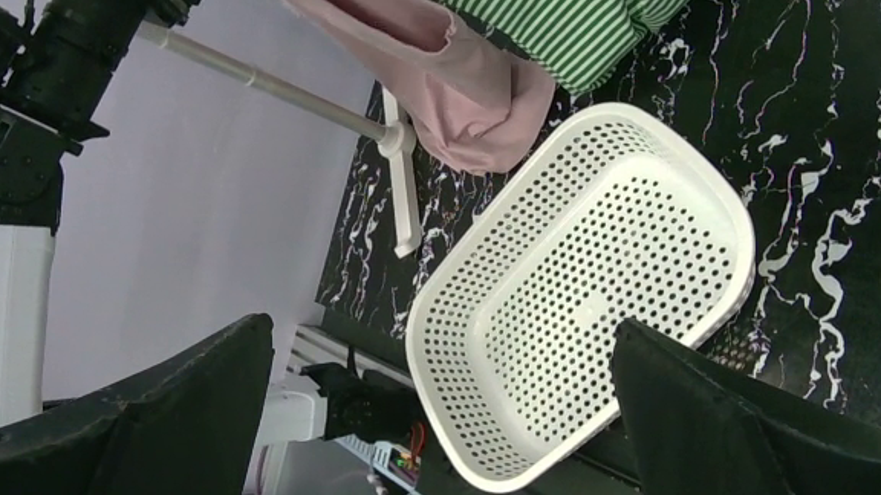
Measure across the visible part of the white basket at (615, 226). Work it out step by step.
True span ≈ 35.8 cm
Opposite edges: (430, 420), (707, 164)
Span in pixels = √((707 − 430)² + (420 − 164)²) = 377 px
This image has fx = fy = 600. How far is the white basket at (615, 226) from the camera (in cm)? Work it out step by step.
Distance = focal length × true span ÷ span in pixels = 600 × 35.8 ÷ 377 = 57.0 cm
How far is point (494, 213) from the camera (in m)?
0.622
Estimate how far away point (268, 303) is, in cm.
95.5
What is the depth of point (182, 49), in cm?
65.8
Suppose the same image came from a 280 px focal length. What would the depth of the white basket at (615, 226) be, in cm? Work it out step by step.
Distance = focal length × true span ÷ span in pixels = 280 × 35.8 ÷ 377 = 26.6 cm
